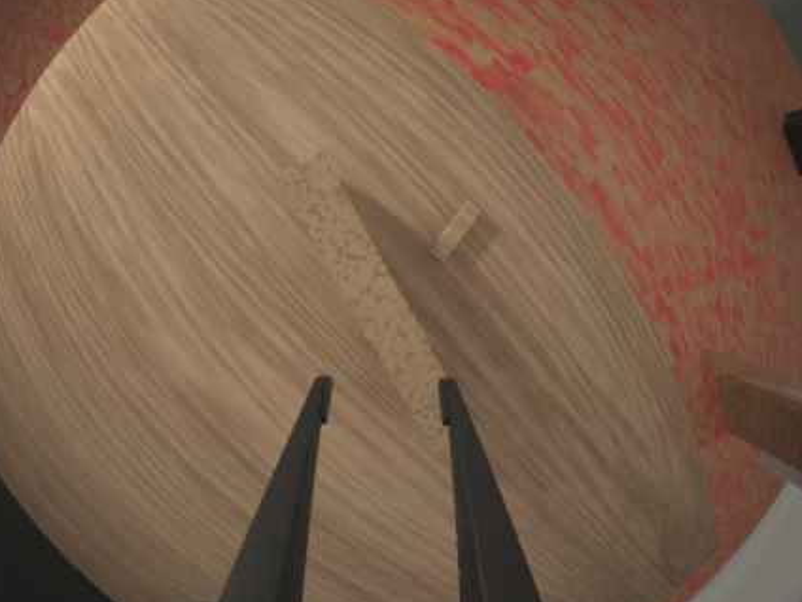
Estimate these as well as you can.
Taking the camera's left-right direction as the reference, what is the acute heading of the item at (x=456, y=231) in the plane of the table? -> Roughly 52°.
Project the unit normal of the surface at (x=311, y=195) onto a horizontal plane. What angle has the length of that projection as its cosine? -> Roughly 90°.
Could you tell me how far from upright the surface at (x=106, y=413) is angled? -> Roughly 90°.
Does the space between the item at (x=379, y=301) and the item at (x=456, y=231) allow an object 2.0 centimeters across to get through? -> Yes.
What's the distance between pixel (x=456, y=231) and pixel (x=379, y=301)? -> Roughly 9.2 centimeters.
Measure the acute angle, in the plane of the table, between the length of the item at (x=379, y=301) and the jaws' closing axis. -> Roughly 60°.
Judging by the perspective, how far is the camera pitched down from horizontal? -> Roughly 82°.
